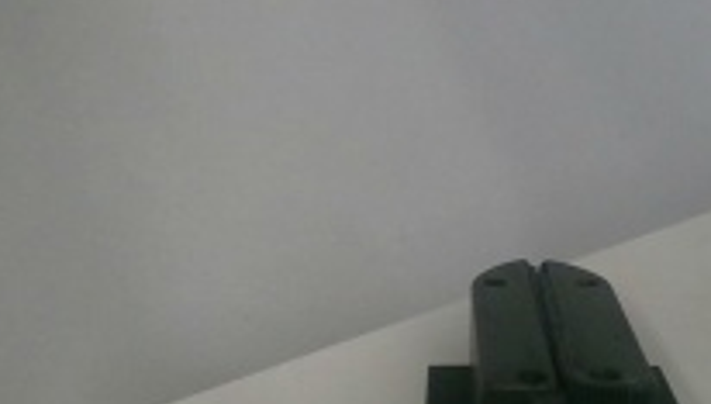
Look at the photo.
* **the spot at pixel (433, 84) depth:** 15.9 cm
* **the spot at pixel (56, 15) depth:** 17.2 cm
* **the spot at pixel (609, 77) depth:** 15.5 cm
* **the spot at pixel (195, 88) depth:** 16.4 cm
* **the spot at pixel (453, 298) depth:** 14.6 cm
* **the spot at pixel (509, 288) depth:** 9.2 cm
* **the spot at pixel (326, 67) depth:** 16.2 cm
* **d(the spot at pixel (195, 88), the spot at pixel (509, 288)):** 9.5 cm
